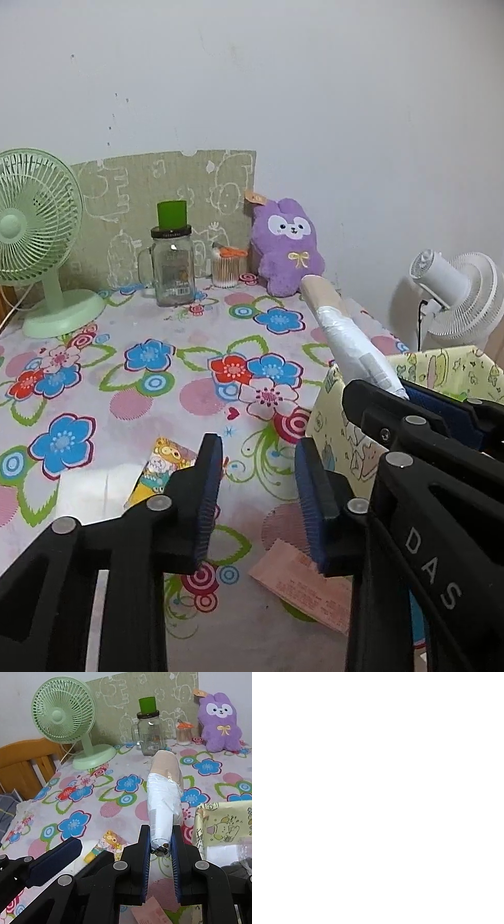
Of the point at (x=144, y=744) and the wrapped roll @ (x=163, y=796), the camera is farther from the point at (x=144, y=744).
From where the picture was taken, the point at (x=158, y=893) is about 234 mm away.
The 3D distance between the wrapped roll @ (x=163, y=796) and the point at (x=138, y=776) comes to 370 mm.
From the camera's viewpoint, the closer of the point at (x=26, y=735) and the point at (x=139, y=808) is the point at (x=139, y=808).
Along the camera's viewing axis, the point at (x=108, y=797) is 448 mm out.
The point at (x=138, y=776) sits 490 mm from the camera.
Straight-line distance, the point at (x=108, y=797) to the point at (x=26, y=735): 658 mm.
